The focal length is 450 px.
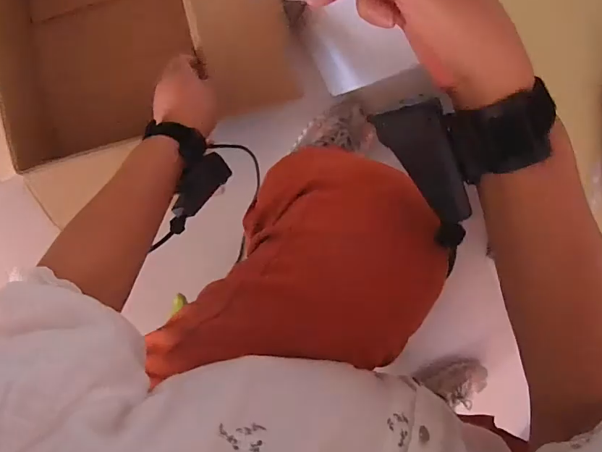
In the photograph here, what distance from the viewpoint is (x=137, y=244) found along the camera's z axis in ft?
1.199

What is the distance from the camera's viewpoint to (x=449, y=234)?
26.8cm

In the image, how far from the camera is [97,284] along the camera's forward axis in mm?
304

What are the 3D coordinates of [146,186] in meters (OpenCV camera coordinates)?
(-0.137, -0.036, 0.380)

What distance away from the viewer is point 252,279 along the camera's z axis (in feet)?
0.960

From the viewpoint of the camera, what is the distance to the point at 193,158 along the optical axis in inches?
16.54

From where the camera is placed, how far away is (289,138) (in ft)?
2.423

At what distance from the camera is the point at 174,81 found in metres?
0.451

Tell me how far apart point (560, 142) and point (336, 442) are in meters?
0.197

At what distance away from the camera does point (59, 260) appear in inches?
11.86

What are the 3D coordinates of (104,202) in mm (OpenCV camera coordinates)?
(-169, -20, 358)

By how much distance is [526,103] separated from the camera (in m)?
0.194

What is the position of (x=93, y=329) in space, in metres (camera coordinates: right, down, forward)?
(-0.113, 0.058, 0.221)
